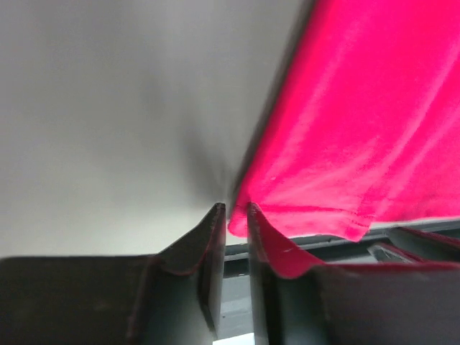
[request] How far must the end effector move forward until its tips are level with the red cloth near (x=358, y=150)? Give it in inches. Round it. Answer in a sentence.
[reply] Measured along the approach axis, the fingertips are short of the red cloth near (x=358, y=150) by 1 inch.
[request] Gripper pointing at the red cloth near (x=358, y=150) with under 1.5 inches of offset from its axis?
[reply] no
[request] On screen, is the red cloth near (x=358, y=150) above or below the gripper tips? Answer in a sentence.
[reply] In the shot, the red cloth near (x=358, y=150) is above the gripper tips.
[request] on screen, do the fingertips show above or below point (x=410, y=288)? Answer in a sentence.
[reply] The fingertips appear above point (x=410, y=288) in the picture.
